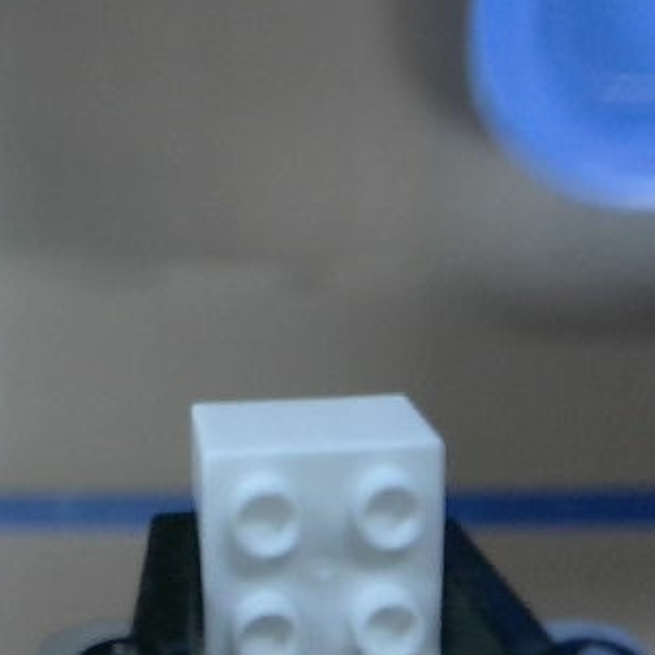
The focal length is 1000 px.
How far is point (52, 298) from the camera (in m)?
0.27
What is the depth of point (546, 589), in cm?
26.4
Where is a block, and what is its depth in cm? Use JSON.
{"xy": [315, 492], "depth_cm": 13.9}
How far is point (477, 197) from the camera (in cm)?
25.4
